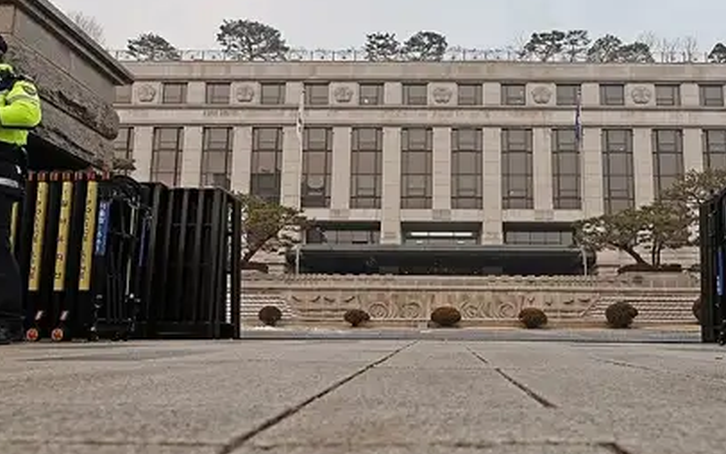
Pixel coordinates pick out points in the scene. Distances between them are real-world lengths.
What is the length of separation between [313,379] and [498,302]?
2368 centimetres

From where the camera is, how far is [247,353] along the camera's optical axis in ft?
13.3

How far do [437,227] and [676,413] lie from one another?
41079 millimetres

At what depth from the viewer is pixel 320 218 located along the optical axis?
4264 cm

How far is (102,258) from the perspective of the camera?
19.6 ft

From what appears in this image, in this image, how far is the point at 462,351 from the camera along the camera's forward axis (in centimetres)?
474

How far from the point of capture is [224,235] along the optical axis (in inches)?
283

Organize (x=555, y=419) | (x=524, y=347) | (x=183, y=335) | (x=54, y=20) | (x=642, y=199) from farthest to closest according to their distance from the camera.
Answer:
1. (x=642, y=199)
2. (x=54, y=20)
3. (x=183, y=335)
4. (x=524, y=347)
5. (x=555, y=419)

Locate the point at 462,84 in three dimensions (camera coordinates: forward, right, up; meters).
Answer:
(45.04, 7.01, 9.71)

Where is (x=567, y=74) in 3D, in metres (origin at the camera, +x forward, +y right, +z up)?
(43.79, 14.08, 10.38)

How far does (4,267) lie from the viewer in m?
4.71

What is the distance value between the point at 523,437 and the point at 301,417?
476mm

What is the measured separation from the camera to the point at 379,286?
25782 mm

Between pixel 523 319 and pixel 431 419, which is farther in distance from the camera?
pixel 523 319

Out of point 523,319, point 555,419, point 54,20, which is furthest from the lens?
point 523,319

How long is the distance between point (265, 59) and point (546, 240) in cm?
2462

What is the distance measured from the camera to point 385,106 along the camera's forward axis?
45086 millimetres

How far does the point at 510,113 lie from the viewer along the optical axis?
4332cm

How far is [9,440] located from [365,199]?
41.9 metres

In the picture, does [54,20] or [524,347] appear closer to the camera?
[524,347]

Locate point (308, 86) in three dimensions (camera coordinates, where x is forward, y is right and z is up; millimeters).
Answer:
(46048, -3451, 9483)

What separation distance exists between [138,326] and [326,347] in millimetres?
2461

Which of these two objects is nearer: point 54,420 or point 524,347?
point 54,420
